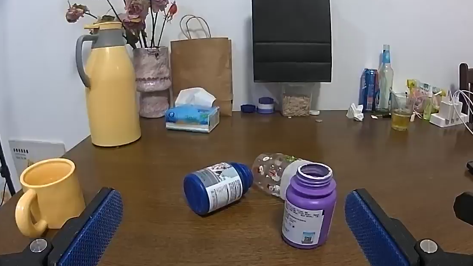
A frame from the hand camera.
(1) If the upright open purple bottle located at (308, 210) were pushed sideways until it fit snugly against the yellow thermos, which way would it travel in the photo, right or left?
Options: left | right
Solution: left
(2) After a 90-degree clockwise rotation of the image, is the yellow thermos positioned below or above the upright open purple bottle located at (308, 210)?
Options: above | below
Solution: above
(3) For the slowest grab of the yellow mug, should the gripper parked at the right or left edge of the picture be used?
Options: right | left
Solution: right
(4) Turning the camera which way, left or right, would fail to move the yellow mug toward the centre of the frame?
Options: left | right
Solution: right
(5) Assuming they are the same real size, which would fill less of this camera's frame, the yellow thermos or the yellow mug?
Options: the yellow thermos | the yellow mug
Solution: the yellow thermos
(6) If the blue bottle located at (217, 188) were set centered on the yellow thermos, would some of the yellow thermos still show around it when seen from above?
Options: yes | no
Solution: yes
